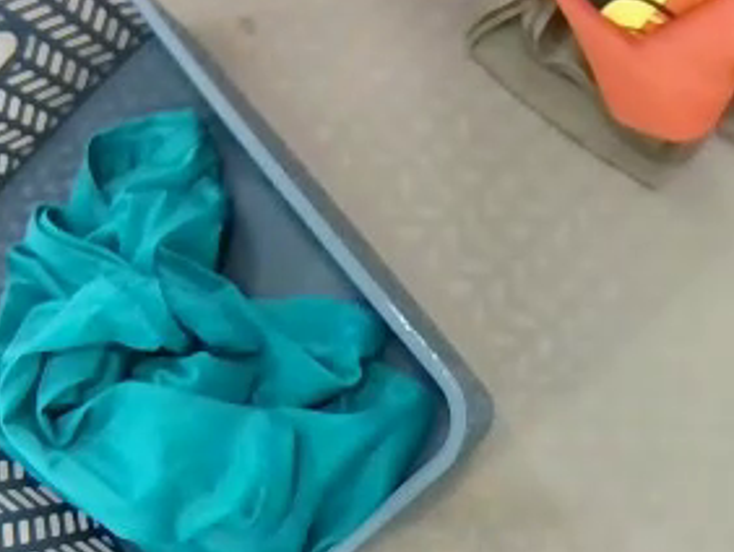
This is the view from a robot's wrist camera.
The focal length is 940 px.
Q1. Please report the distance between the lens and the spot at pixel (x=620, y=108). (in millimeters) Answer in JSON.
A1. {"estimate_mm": 402}

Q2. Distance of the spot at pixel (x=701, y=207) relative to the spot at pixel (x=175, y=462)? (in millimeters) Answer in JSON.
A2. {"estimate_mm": 258}

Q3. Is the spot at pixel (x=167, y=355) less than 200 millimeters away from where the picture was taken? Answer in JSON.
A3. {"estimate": false}

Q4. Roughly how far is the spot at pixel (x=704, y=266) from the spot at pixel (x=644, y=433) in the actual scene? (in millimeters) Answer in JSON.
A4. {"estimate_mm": 81}

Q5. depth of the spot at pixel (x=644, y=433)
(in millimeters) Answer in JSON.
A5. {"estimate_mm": 411}

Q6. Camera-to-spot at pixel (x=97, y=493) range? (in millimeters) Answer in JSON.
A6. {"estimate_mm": 370}

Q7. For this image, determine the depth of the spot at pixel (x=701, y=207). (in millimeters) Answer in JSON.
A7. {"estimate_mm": 415}

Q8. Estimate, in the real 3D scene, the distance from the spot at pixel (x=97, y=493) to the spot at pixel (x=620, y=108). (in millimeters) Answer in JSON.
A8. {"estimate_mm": 276}

